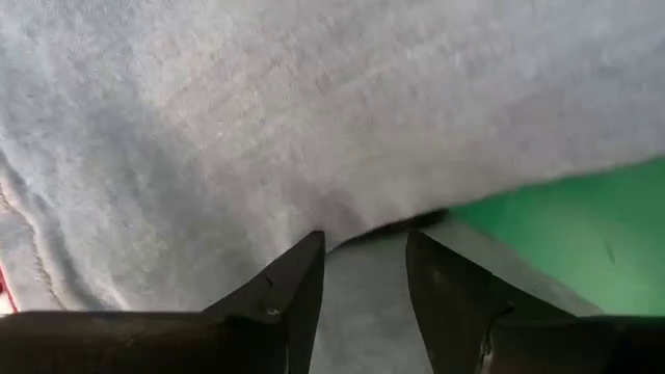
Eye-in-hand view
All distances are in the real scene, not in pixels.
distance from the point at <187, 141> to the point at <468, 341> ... 10.8 centimetres
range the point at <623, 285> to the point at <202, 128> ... 23.7 centimetres
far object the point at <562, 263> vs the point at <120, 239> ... The point at <562, 263>
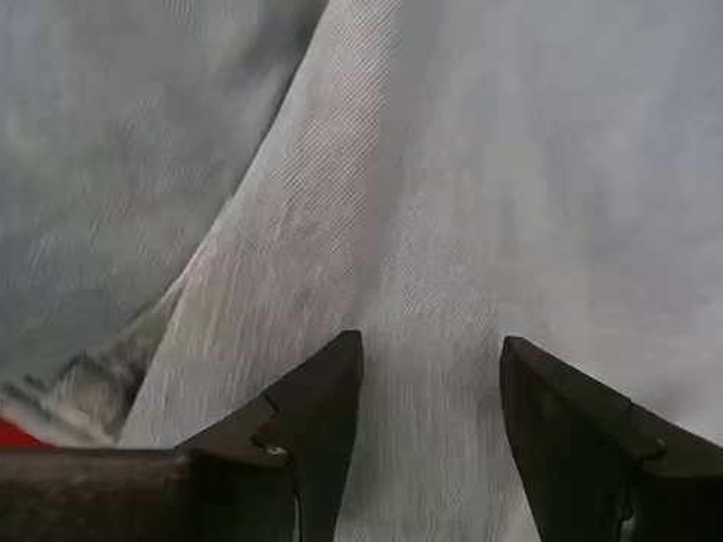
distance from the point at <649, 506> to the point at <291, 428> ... 4.4 centimetres
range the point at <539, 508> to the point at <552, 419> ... 1.9 centimetres
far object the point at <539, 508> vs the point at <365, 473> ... The point at <365, 473>
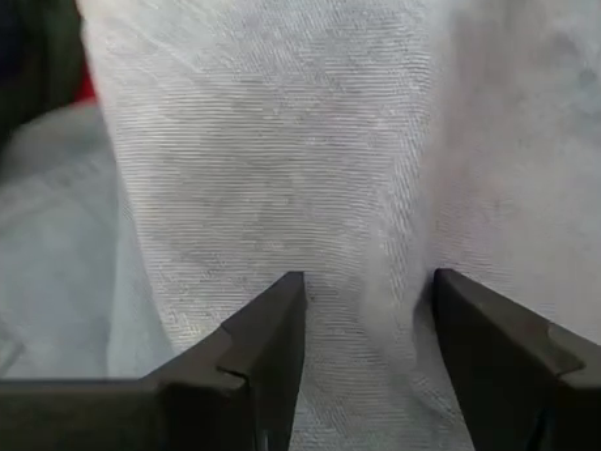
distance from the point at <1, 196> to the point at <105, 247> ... 5.9 centimetres
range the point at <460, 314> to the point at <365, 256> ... 3.0 centimetres
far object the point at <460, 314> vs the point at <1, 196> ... The point at <1, 196>
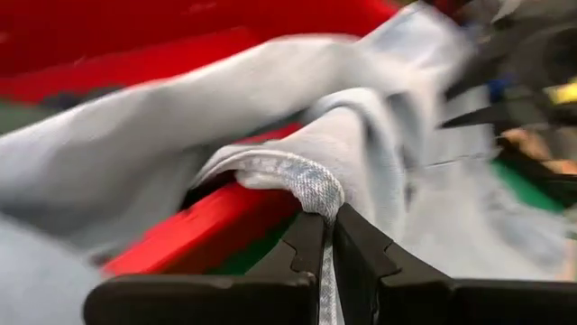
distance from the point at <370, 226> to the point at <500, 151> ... 66.5 centimetres
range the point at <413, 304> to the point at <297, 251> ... 3.0 centimetres
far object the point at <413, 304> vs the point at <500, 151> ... The point at <500, 151>
